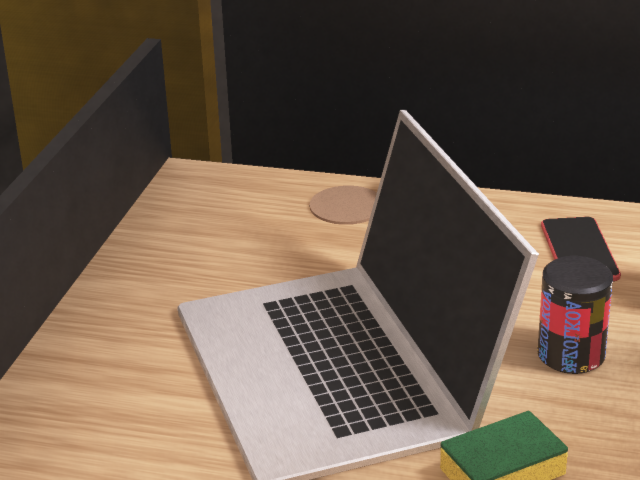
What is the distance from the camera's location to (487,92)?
2136mm

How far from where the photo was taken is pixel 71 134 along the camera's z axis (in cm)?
162.8

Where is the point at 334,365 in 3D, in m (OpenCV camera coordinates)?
(0.016, 0.136, 1.491)

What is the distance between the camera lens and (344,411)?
142.1cm

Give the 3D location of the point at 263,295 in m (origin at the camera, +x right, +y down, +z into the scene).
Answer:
(-0.067, 0.065, 1.616)

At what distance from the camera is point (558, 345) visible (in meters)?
1.470

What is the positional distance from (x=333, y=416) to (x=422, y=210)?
0.256 meters

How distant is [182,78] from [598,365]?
52.46 inches

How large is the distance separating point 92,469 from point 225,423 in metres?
0.146

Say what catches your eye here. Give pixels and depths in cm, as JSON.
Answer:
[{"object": "phone", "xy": [579, 240], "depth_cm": 171.1}, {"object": "coaster", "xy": [343, 204], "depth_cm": 181.5}]

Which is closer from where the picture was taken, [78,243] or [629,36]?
[78,243]

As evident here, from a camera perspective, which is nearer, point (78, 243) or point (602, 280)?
point (602, 280)

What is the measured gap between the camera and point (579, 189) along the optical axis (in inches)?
85.84

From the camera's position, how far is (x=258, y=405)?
56.50 inches

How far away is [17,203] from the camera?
1.502 meters

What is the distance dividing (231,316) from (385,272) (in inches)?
7.29

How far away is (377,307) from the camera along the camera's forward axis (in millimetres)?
1587

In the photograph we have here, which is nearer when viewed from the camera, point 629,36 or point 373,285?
point 373,285
